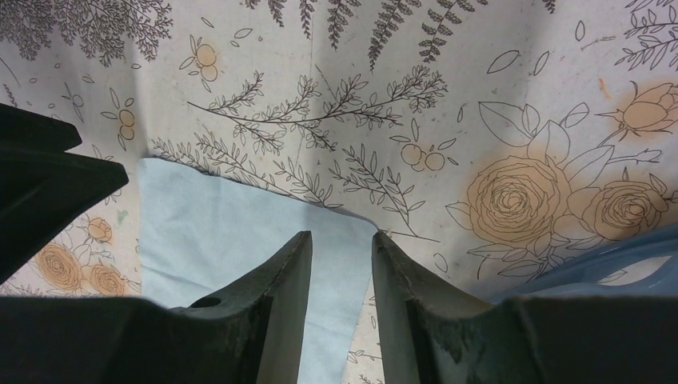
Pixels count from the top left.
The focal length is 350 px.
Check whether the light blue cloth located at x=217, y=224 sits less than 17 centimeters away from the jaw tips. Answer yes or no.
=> Yes.
